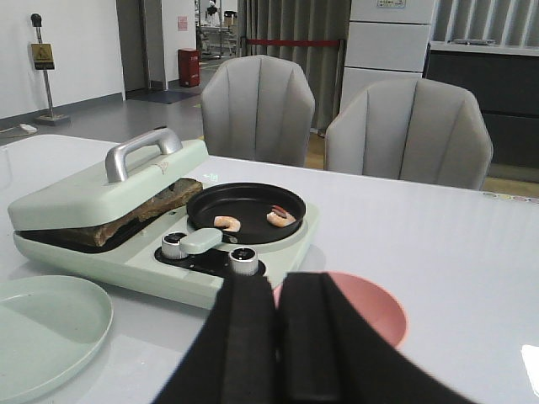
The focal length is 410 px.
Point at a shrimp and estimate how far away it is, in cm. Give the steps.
Pixel: (231, 223)
Endpoints: (214, 224), (240, 224)
Size in pixels = 240 - 214 = 26 px
Physical size: about 3.5 cm
Depth = focal length * physical size / size in pixels = 410 * 3.5 / 26 = 55.2 cm
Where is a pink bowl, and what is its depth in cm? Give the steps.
Pixel: (371, 300)
Endpoints: (344, 272), (405, 334)
Size in pixels = sqrt((405 - 344)^2 + (334 - 272)^2) = 87 px
Physical size: about 8.9 cm
Depth = focal length * physical size / size in pixels = 410 * 8.9 / 87 = 41.9 cm
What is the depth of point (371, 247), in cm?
63.9
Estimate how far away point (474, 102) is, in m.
1.229
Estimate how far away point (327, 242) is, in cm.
64.3
